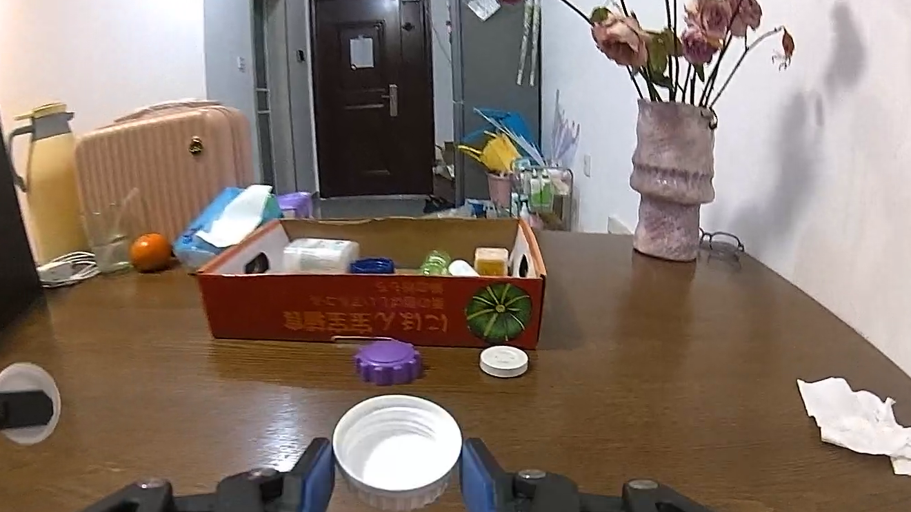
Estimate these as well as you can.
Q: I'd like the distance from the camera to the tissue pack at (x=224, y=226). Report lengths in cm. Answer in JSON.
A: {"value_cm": 66.5}
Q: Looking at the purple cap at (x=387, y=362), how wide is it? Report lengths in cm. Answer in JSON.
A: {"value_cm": 5.5}
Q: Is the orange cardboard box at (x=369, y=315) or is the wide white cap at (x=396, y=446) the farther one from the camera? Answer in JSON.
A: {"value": "orange cardboard box"}
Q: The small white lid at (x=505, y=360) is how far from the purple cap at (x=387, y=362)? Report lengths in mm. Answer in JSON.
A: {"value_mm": 99}
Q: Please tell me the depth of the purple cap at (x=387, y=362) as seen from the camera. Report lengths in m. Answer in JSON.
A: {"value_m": 0.416}
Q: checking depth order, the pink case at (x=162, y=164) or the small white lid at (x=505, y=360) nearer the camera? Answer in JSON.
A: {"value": "small white lid"}
